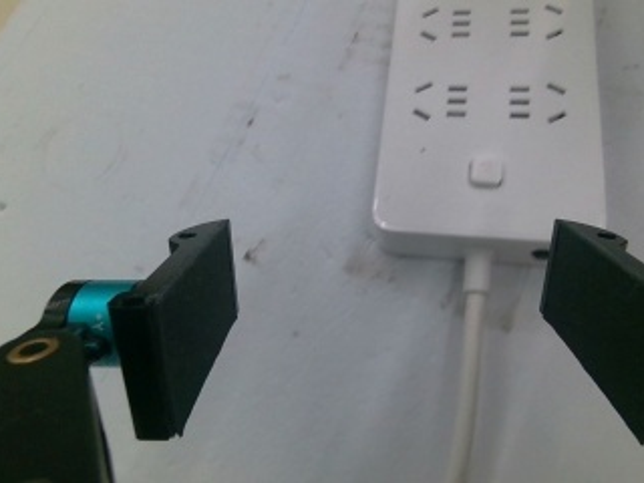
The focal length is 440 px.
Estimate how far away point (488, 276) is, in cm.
17.2
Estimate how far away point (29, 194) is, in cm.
24.4
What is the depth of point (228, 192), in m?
0.22
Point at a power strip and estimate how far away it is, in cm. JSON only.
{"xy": [490, 170], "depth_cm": 16.9}
